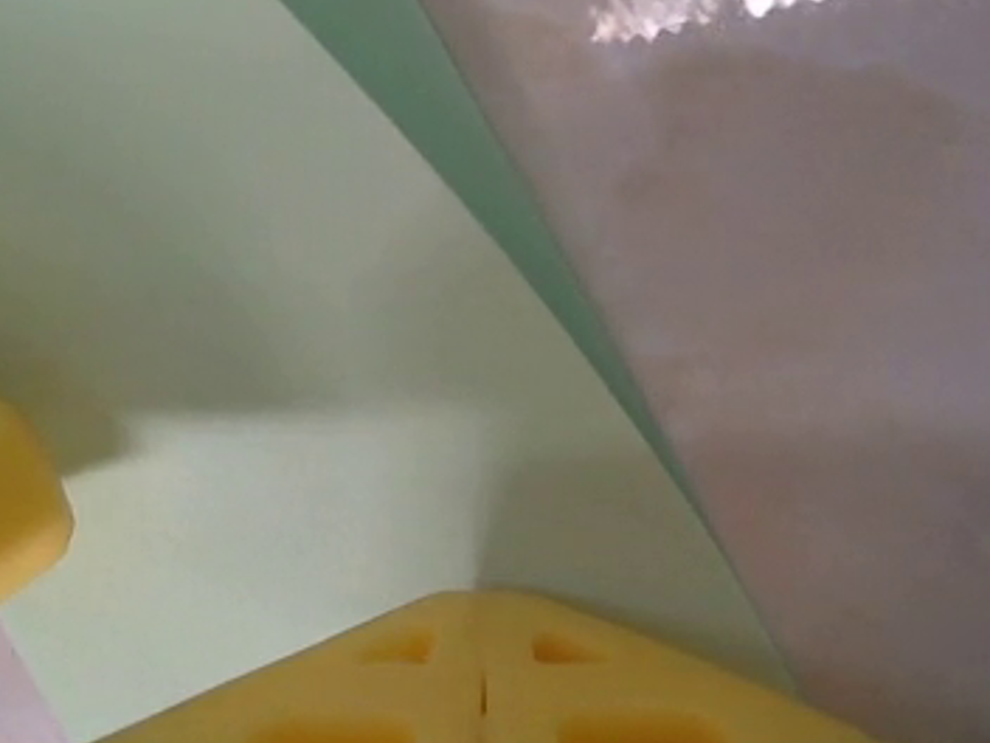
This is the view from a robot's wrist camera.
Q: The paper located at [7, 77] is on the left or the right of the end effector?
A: left
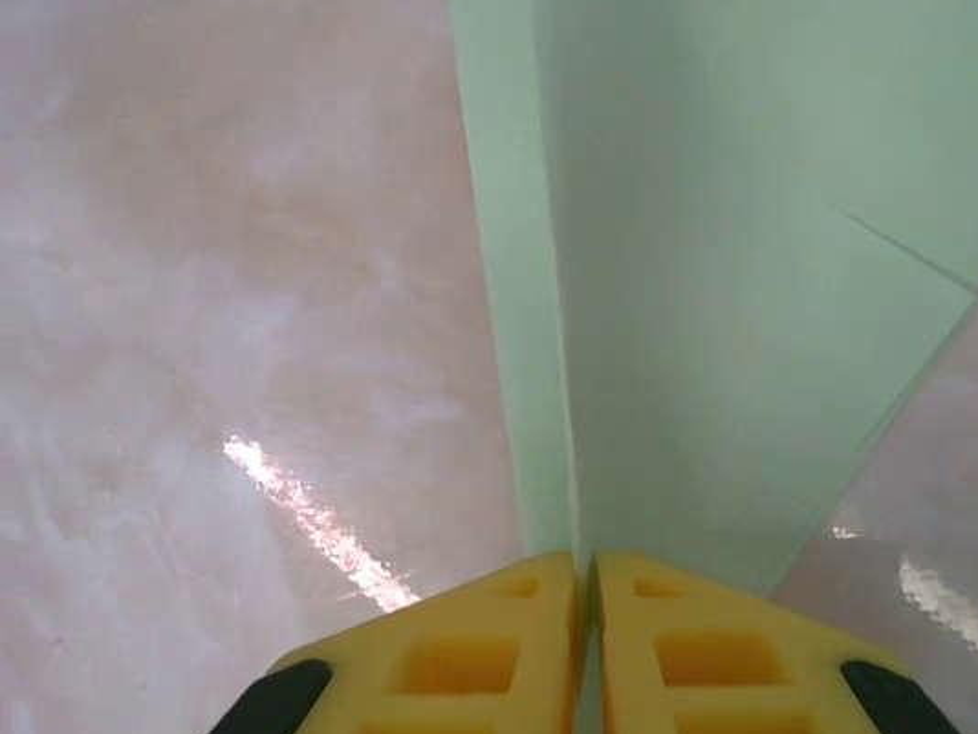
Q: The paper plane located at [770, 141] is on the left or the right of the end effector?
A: right
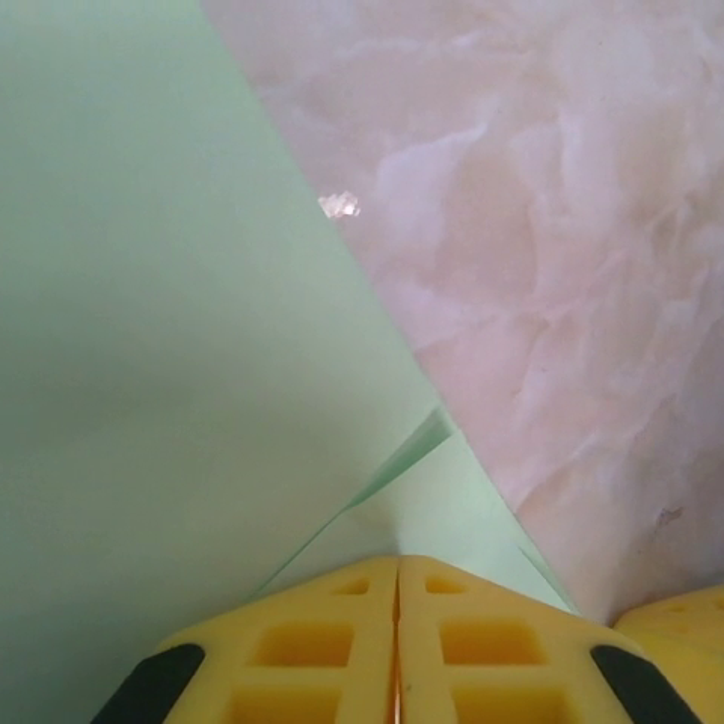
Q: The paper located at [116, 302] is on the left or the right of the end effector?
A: left
